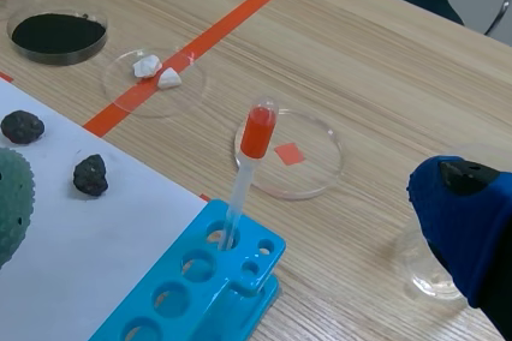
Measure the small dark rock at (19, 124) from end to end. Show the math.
Physical span: about 2.6 cm
Edges: (9, 114), (34, 140)
Apparent span = sqrt((34 - 9)^2 + (140 - 114)^2) = 36 px
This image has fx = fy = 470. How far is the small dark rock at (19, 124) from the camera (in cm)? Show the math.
Depth = focal length * physical span / apparent span = 470 * 2.6 / 36 = 33.9 cm
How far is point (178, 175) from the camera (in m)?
0.365
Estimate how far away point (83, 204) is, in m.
0.337
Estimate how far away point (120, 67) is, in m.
0.431
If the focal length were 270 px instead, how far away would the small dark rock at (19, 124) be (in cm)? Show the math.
Depth = focal length * physical span / apparent span = 270 * 2.6 / 36 = 19.5 cm
